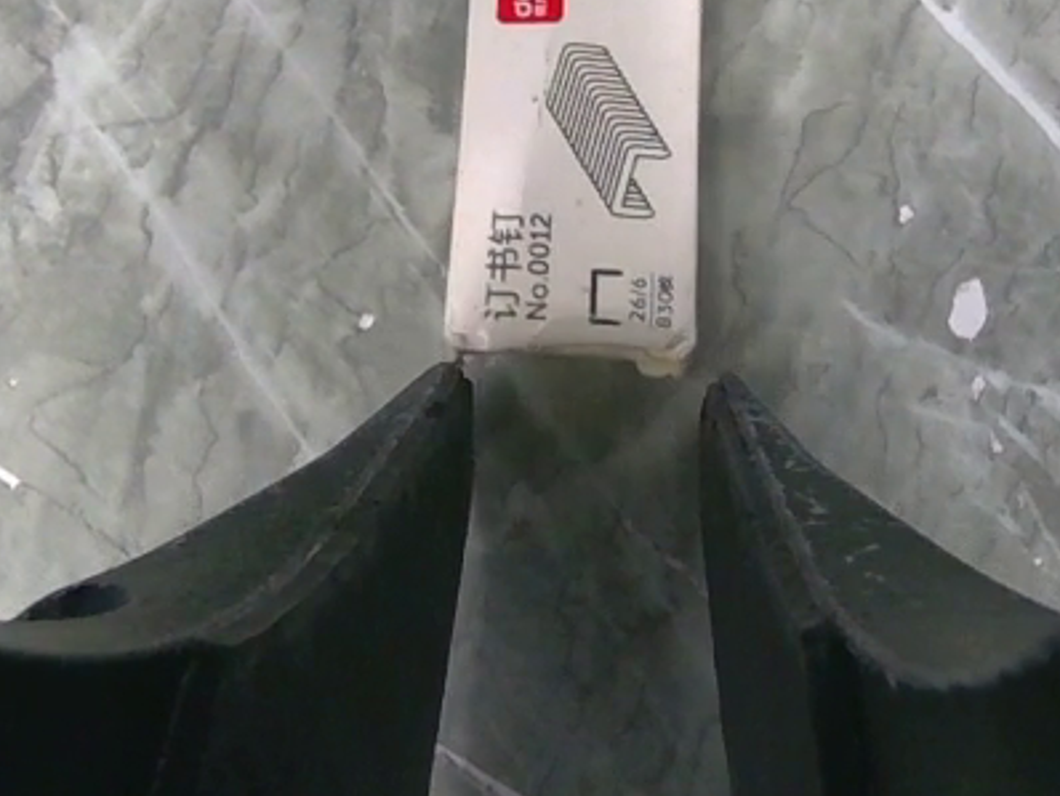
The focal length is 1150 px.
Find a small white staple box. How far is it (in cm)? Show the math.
Pixel: (573, 182)
Edge pixels: (468, 50), (699, 55)
Size in the image = sqrt((699 - 468)^2 + (55 - 50)^2) = 231 px
Physical size ≈ 3.0 cm
Depth = focal length * physical size / size in the image = 1150 * 3.0 / 231 = 14.9 cm
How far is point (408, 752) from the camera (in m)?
0.109
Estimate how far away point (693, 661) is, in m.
0.148
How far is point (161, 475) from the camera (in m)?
0.156
